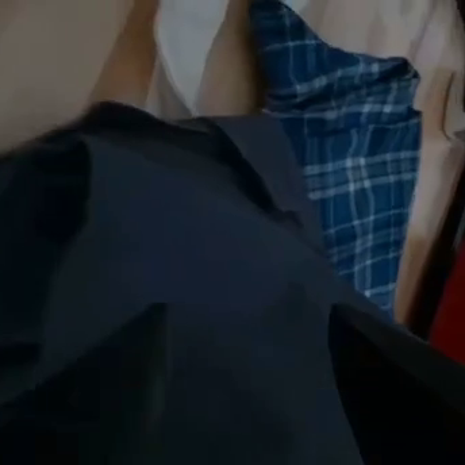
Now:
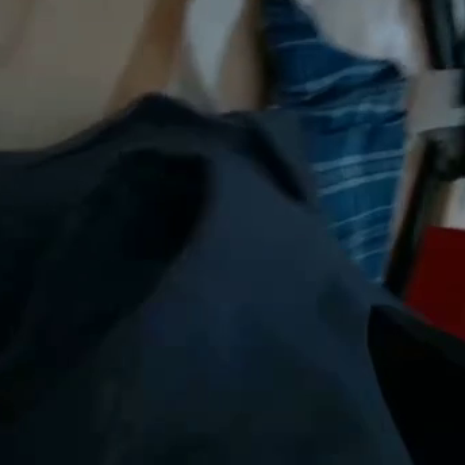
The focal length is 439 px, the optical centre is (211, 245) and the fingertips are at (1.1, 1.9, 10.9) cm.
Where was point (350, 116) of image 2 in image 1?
[351, 118]
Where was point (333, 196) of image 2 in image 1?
[329, 200]
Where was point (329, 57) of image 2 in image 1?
[321, 58]
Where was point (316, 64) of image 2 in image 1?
[307, 65]
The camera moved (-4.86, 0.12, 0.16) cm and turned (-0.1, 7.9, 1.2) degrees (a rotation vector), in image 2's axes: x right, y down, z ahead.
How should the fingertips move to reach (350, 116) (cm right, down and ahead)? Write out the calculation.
Same point in image 1: (351, 118)
Lens distortion: small
With the camera's turn undone = (351, 118) rotated by (0.1, -7.9, -1.2) degrees = (284, 119)
Parallax in x = 284 - 350 = -66 px
Pixels from centre = 284 - 211 = 73 px
Depth = (focal length × move right - pixels from centre × move ahead) / parallax = (439 × (-4.86) - 73 × 0.16) / (-66) = (-2133.54 - 11.68) / (-66) = -2145.22 / (-66) = 32.5 cm
Right of the camera = (x - centre x) × depth / focal length = (350 - 211) × 32.5 / 439 = 10.3 cm
Down from the camera = (y - centre y) × depth / focal length = (116 - 245) × 32.5 / 439 = -9.6 cm
From the fingertips = (right, down, depth) - fingertips = (10.3, -9.6, 32.5) - (1.1, 1.9, 10.9) = (9.2, -11.5, 21.6) cm
Between the fingers? no
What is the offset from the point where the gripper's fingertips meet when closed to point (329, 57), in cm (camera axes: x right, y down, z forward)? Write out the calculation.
Same point in image 1: (321, 58)
Lens distortion: small
With the camera's turn undone = (321, 58) rotated by (0.1, -7.9, -1.2) degrees = (255, 60)
Parallax in x = 255 - 329 = -74 px
Pixels from centre = 255 - 211 = 44 px
Depth = (focal length × move right - pixels from centre × move ahead) / parallax = (439 × (-4.86) - 44 × 0.16) / (-74) = (-2133.54 - 7.04) / (-74) = -2140.58 / (-74) = 28.9 cm
Right of the camera = (x - centre x) × depth / focal length = (329 - 211) × 28.9 / 439 = 7.8 cm
Down from the camera = (y - centre y) × depth / focal length = (57 - 245) × 28.9 / 439 = -12.4 cm
From the fingertips = (right, down, depth) - fingertips = (7.8, -12.4, 28.9) - (1.1, 1.9, 10.9) = (6.7, -14.3, 18.0) cm
Between the fingers? no
